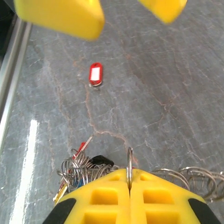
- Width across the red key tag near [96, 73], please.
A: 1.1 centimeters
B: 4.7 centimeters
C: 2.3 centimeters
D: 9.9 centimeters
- C
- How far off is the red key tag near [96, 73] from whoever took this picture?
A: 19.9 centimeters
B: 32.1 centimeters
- B
